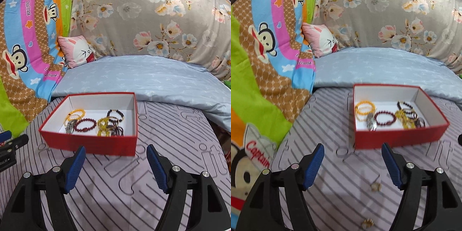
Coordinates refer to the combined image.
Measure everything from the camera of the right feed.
The vector from the red box seen at (398, 137) to the point at (354, 200) has a length of 145 mm.
The vector from the point at (282, 35) to the point at (309, 146) has a length of 565 mm.
The vector from the point at (278, 88) to the point at (314, 202) has a length of 352 mm.
The vector from the point at (332, 196) to the point at (279, 46) has a length of 619 mm.
The distance from the camera to the point at (278, 88) is 320 mm.
The distance from the camera to the red box seen at (398, 137) is 192 mm.
The point at (282, 35) has a depth from the camera of 381 mm.
